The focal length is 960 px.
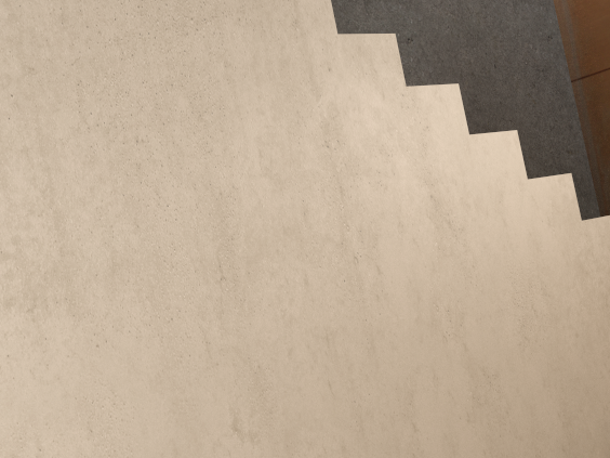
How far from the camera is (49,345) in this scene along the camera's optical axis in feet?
7.55

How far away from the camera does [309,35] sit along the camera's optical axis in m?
2.97

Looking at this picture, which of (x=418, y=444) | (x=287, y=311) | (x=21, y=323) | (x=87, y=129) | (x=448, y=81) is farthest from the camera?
(x=448, y=81)

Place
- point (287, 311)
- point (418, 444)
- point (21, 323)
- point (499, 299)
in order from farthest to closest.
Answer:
point (499, 299)
point (418, 444)
point (287, 311)
point (21, 323)

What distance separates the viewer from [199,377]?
2.54 m

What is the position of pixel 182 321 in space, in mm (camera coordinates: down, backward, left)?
(245, -2537, 327)

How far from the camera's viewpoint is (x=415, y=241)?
310 centimetres

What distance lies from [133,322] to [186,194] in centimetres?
39

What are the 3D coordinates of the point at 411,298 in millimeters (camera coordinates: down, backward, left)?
(218, -3048, -333)

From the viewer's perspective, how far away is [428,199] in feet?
10.4

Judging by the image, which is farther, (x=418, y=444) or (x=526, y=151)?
(x=526, y=151)

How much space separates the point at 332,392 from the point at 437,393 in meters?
0.42

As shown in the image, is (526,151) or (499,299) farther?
(526,151)

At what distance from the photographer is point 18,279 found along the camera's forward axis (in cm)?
228

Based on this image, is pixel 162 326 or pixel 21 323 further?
pixel 162 326

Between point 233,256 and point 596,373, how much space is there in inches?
62.1

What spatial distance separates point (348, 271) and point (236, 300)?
421 millimetres

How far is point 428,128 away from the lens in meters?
3.22

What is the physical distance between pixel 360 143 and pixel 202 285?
2.47 ft

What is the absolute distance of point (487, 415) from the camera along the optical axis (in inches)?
125

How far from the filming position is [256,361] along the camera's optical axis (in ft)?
8.73

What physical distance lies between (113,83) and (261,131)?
481 mm

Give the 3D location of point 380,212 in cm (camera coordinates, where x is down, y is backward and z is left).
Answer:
(-5, -303, -23)
